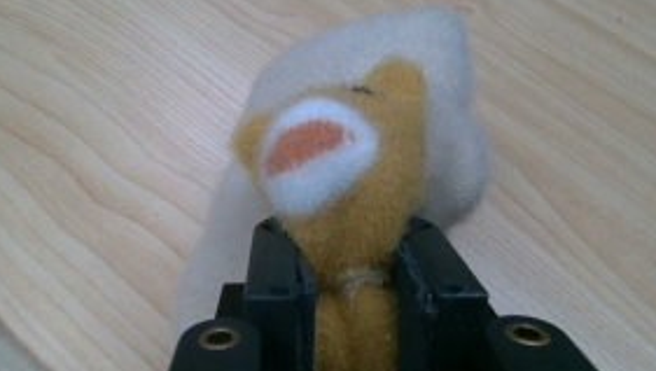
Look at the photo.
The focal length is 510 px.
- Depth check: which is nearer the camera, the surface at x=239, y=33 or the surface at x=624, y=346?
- the surface at x=624, y=346
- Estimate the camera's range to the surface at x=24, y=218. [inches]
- 7.2 inches
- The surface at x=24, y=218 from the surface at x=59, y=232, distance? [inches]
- 0.6 inches
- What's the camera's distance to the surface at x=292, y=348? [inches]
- 2.8 inches
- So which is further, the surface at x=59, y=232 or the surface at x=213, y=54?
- the surface at x=213, y=54
